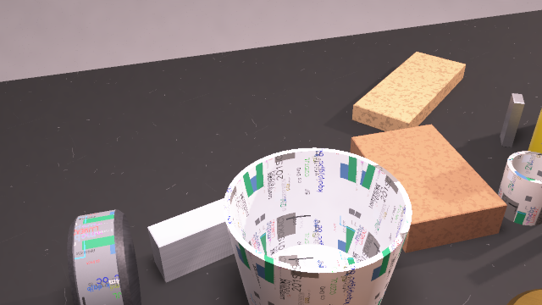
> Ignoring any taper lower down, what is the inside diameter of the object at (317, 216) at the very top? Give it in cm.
11.8
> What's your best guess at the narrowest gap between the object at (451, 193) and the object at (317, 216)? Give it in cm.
3.2
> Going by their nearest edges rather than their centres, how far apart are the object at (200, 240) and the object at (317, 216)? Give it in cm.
1.2
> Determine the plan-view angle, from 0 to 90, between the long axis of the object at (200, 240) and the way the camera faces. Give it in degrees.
61
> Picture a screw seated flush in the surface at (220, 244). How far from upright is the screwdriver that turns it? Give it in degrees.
90
